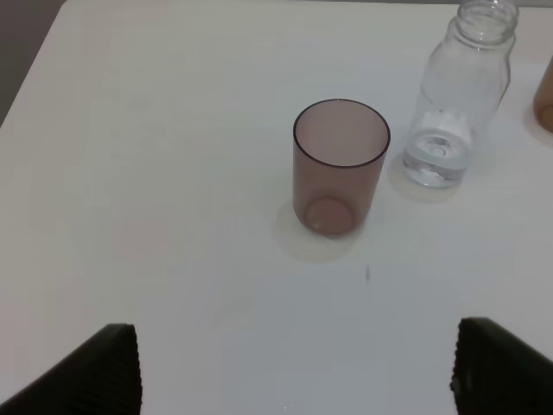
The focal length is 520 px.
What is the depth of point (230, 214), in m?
0.432
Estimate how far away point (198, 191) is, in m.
0.447
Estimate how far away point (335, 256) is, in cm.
40.5
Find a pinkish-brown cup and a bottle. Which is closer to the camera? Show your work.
Pinkish-brown cup: at (340, 169), depth ≈ 33.7 cm
Bottle: at (456, 95), depth ≈ 39.1 cm
Compare the depths: 33.7 < 39.1
Answer: pinkish-brown cup
